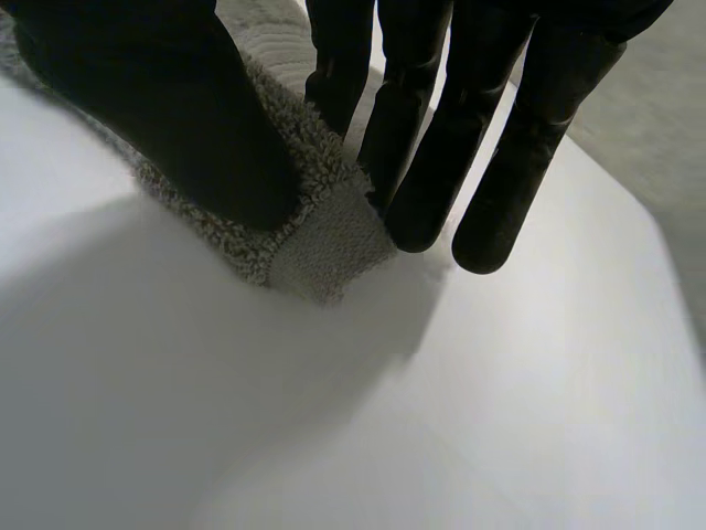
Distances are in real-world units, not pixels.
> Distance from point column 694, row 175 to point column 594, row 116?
0.136 metres
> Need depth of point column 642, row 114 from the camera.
0.517 metres
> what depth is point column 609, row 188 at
0.527 metres
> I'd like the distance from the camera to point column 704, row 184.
0.519 metres
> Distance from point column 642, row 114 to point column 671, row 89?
0.035 metres
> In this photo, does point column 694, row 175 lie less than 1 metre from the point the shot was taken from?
yes
